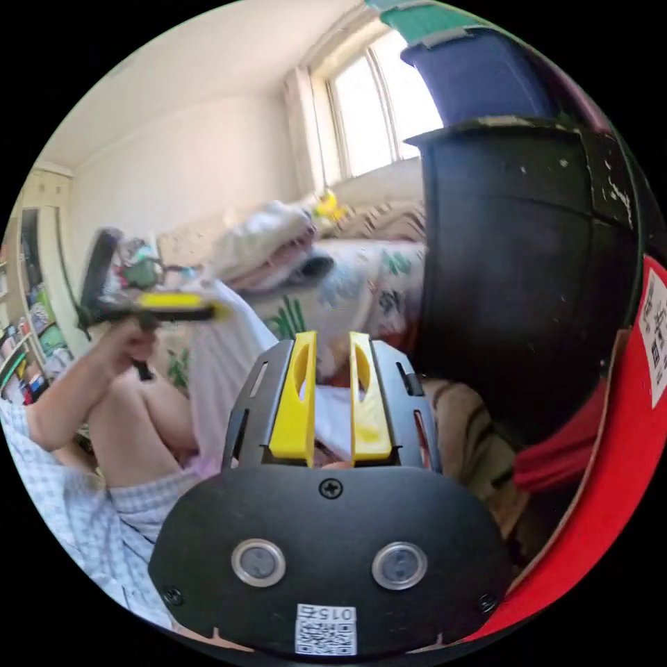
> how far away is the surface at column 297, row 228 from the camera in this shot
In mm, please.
237 millimetres
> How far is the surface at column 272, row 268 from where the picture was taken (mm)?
263 millimetres
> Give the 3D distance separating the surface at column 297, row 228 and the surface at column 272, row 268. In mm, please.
67 millimetres
